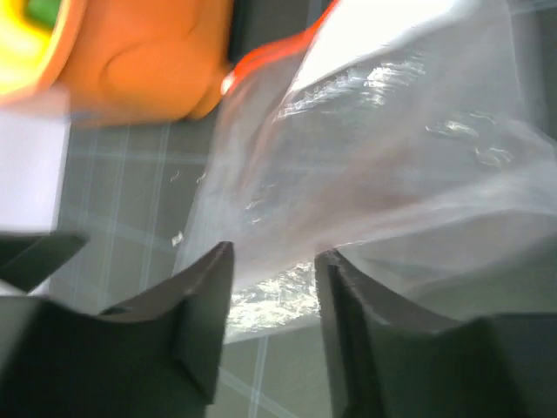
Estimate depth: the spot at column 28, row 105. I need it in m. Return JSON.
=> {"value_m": 0.327}
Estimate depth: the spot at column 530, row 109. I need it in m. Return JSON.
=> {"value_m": 0.202}
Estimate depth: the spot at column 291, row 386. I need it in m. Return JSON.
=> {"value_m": 0.293}
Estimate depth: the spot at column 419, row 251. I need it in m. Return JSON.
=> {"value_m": 0.239}
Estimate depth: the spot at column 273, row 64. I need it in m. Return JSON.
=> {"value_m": 0.325}
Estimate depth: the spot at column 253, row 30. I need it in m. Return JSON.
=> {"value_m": 0.352}
